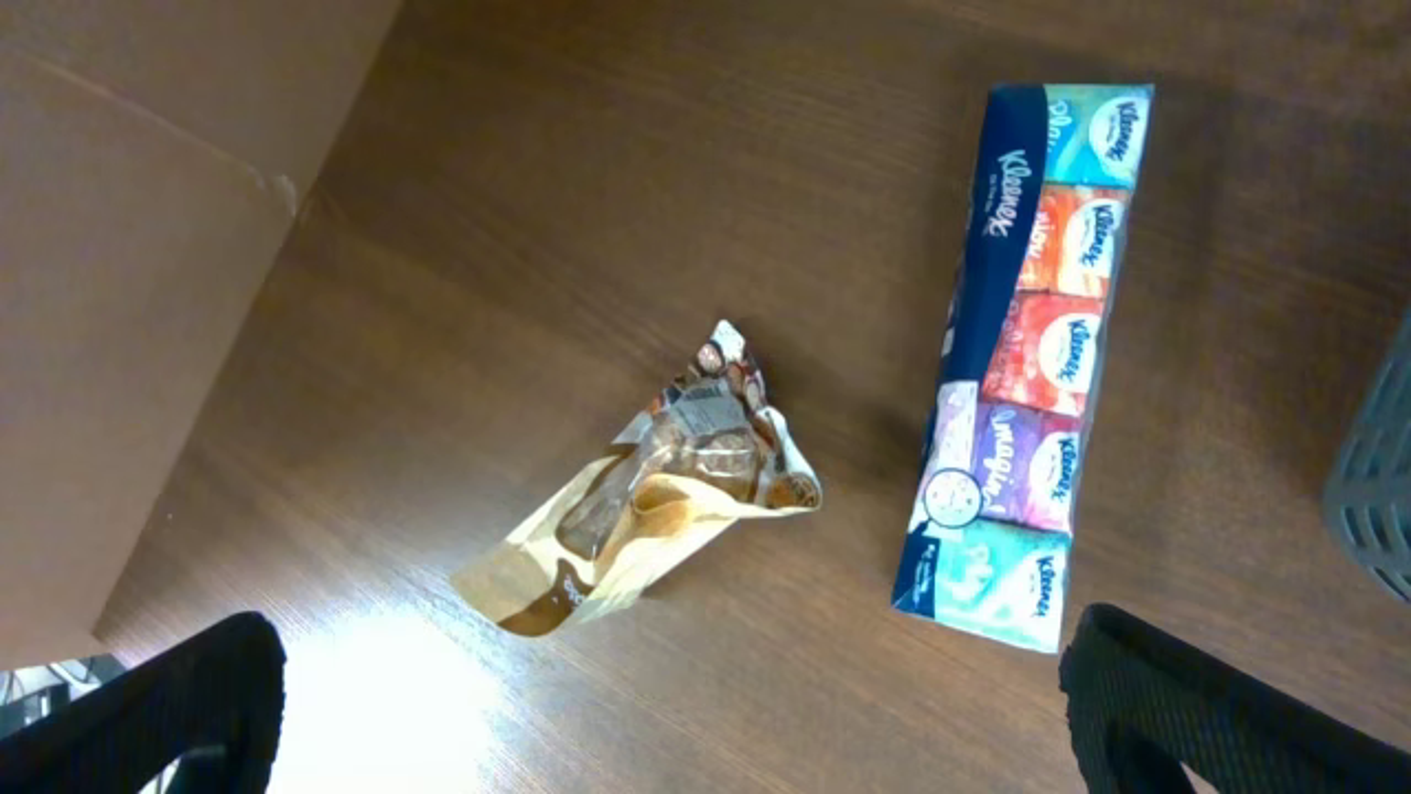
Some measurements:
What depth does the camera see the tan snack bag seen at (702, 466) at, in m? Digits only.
0.377
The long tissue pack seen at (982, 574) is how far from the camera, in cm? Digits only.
31.9
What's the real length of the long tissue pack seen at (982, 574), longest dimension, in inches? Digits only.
10.3
